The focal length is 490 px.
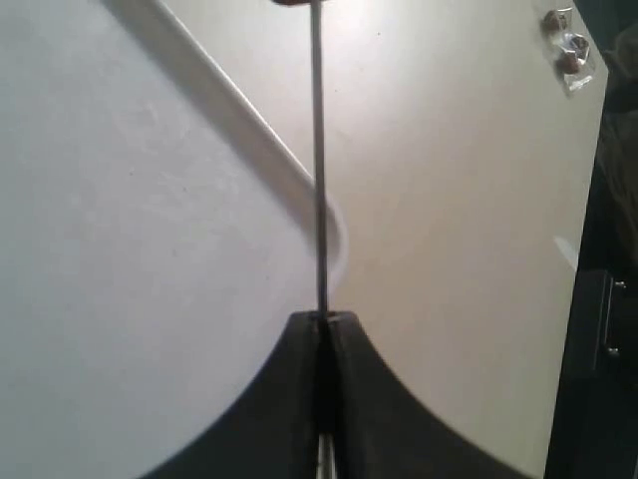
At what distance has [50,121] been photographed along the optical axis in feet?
0.57

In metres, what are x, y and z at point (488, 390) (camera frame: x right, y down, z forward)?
(0.110, 0.111, 0.317)

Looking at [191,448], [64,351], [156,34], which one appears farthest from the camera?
[156,34]

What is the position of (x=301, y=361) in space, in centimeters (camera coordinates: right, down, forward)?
(-0.3, 2.7, 9.1)

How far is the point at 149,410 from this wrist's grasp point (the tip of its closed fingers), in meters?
0.09

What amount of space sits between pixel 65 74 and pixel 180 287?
0.09 m

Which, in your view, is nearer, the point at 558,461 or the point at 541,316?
the point at 558,461

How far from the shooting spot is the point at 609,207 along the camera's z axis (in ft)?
3.35

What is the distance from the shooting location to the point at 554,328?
15.67 inches

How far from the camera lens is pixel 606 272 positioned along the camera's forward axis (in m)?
0.43

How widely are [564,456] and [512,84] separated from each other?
31.4 cm

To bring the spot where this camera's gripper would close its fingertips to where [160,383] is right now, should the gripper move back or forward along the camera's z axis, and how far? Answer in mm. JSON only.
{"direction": "forward", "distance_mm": 59}

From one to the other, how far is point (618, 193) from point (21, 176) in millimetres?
1117

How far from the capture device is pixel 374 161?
296mm

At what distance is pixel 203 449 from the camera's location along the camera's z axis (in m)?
0.07

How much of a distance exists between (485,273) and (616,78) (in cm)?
93.9

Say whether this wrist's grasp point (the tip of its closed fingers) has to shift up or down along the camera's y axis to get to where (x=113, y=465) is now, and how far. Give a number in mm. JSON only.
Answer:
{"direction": "down", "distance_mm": 49}

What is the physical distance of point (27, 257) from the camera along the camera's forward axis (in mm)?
160

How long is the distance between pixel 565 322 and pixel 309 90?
11.84 inches

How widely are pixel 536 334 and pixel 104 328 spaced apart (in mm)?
321

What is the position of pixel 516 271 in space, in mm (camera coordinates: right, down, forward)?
(154, 42, 380)

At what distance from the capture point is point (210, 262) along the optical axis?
20.4 cm

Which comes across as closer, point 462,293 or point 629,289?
point 462,293

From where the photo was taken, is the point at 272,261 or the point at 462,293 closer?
the point at 272,261

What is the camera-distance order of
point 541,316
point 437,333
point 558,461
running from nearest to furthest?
point 437,333 → point 558,461 → point 541,316

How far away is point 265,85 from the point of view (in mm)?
251

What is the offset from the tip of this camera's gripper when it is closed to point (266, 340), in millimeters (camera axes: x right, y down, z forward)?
(-24, 22, 93)
